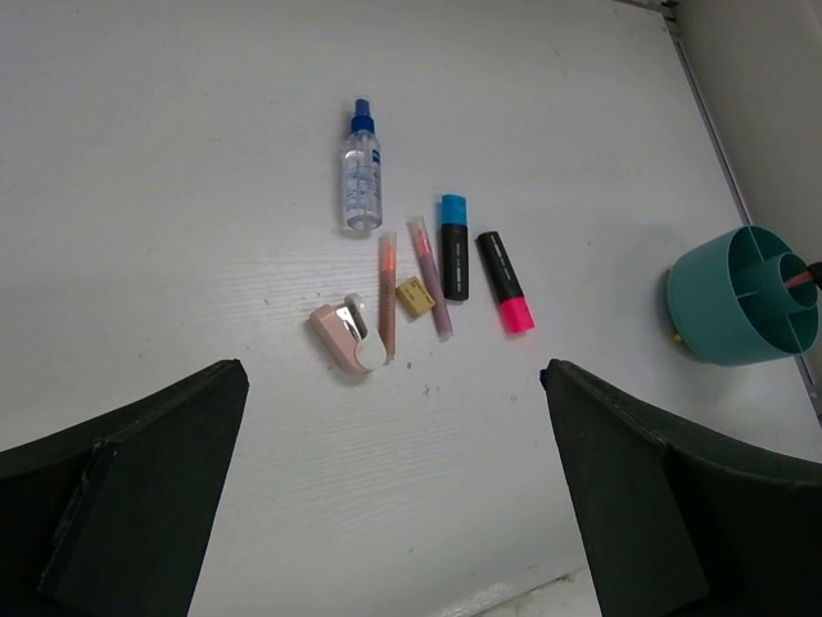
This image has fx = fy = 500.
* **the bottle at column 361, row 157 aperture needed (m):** 0.034
